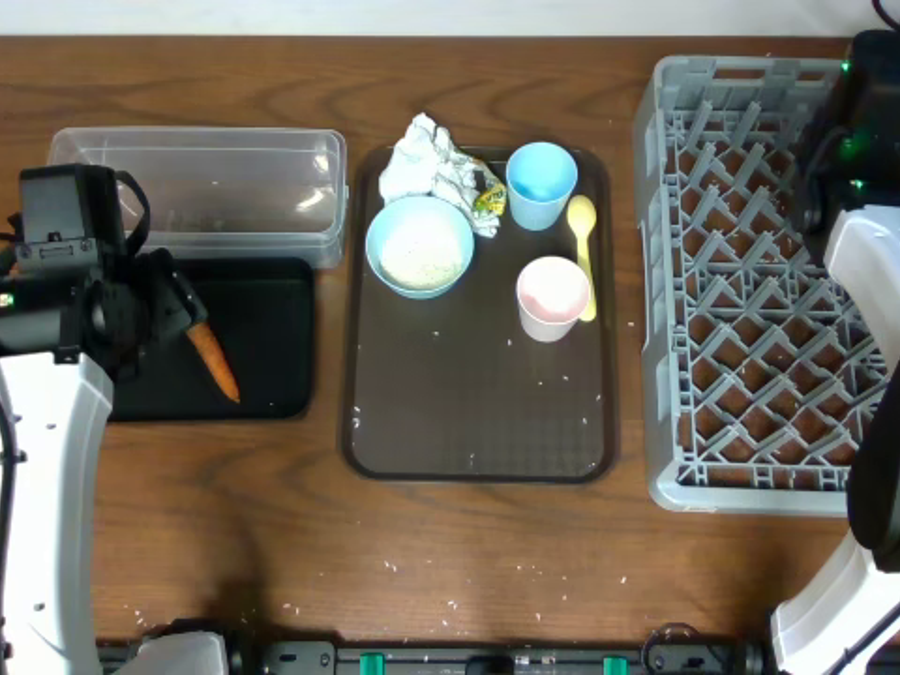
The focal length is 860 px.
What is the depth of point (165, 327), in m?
0.67
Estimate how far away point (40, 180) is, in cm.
53.4
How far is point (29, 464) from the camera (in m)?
0.44
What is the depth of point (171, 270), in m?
0.69
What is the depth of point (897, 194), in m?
0.64
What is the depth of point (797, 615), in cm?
65.4
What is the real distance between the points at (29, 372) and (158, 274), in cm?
21.5
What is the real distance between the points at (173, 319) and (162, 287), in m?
0.03
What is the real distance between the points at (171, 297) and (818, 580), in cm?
53.0
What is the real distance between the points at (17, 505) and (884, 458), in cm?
47.4
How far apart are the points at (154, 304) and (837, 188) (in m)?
0.53
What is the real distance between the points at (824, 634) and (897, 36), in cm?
44.7
